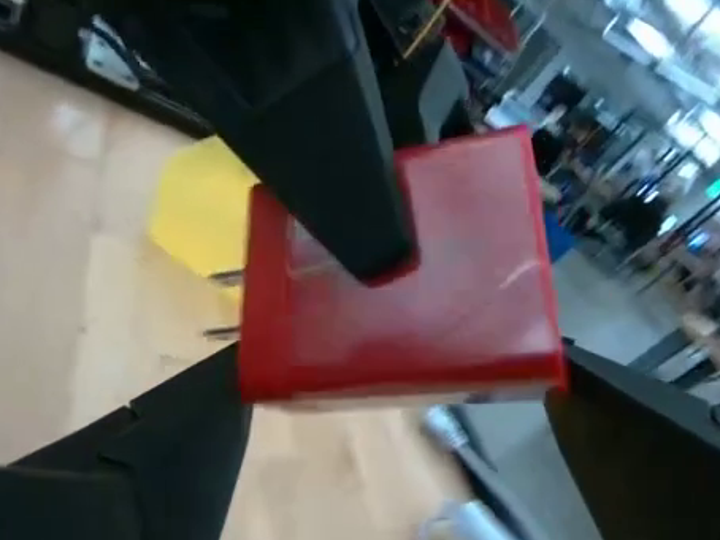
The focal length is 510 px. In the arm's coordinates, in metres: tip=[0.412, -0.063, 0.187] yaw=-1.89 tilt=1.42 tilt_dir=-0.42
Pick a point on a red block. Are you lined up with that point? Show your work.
Red block: pixel (446, 328)
Where the gripper would land if lowered vertically: (394, 360)
Error right in the image ≈ -0.006 m (as if seen from straight overhead; perspective puts the point's pixel right of the landing spot)
Error up in the image ≈ -0.016 m (as if seen from straight overhead; perspective puts the point's pixel above the landing spot)
Image right, in the arm's axes = (cos(yaw), sin(yaw)) = (cos(-1.89), sin(-1.89)) = (-0.314, -0.949)
Image up, in the arm's axes = (-sin(yaw), cos(yaw)) = (0.949, -0.314)
Move = error right × image right + error up × image up = -0.006 × (-0.314, -0.949) + (-0.016) × (0.949, -0.314) = (-0.013, 0.011) m
New position = tip + move = (0.412, -0.063) + (-0.013, 0.011) = (0.399, -0.052) m
Length of the move = √((-0.013)² + 0.011²) = 0.017 m
Lined up (within 0.02 m)? 0.017 < 0.02, so yes
